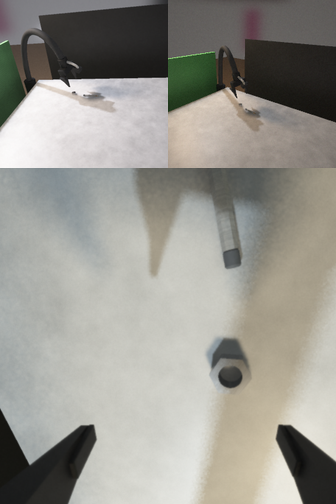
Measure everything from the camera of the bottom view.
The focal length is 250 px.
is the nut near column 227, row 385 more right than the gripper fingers Yes
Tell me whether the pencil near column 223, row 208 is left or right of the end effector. Right, that's it.
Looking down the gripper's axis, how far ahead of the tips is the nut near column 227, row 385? Estimated 6 centimeters.
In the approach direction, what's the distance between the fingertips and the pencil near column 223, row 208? About 8 centimeters, forward only.
